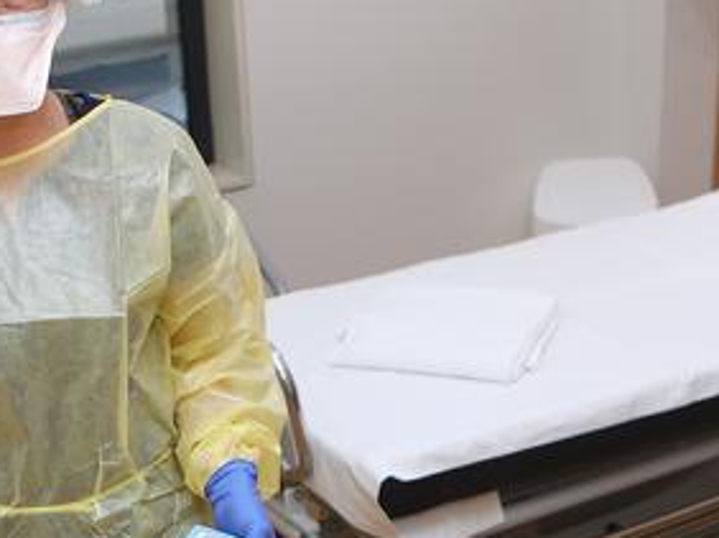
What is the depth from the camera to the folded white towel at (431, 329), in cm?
271.1
